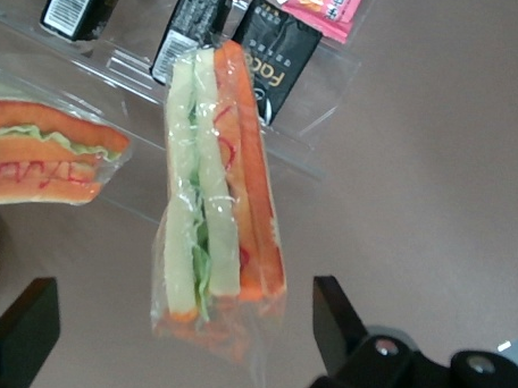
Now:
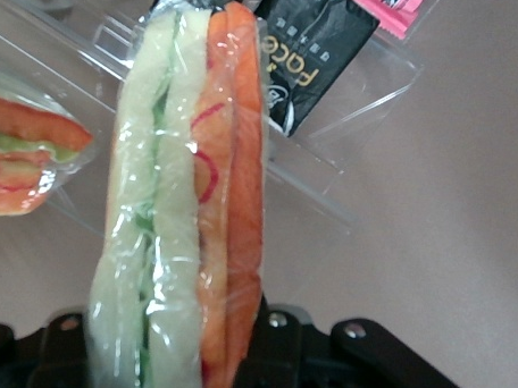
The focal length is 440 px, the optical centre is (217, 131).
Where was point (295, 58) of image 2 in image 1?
[266, 66]
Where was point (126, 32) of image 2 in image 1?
[127, 64]
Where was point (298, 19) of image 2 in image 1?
[264, 39]
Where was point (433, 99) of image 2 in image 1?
[378, 86]
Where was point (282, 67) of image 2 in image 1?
[258, 74]
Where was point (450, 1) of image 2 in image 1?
[379, 9]
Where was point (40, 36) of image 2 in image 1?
[56, 76]
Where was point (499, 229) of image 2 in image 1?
[446, 184]
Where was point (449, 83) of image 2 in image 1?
[388, 72]
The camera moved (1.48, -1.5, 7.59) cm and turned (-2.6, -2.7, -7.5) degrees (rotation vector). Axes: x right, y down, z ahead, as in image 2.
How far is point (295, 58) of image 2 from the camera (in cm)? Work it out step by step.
Match in image 1: (266, 66)
Lens distortion: small
Without the rotation = (266, 66) rotated by (2.6, 2.7, 7.5) degrees = (297, 53)
Disparity in y = 53 − 58 = -5 px, too small to triangulate
Estimated depth ≈ 21.1 cm
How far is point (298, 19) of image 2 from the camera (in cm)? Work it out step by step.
Match in image 1: (264, 39)
Lens distortion: small
Without the rotation = (264, 39) rotated by (2.6, 2.7, 7.5) degrees = (299, 26)
Disparity in y = 26 − 19 = 7 px, too small to triangulate
Estimated depth ≈ 20.6 cm
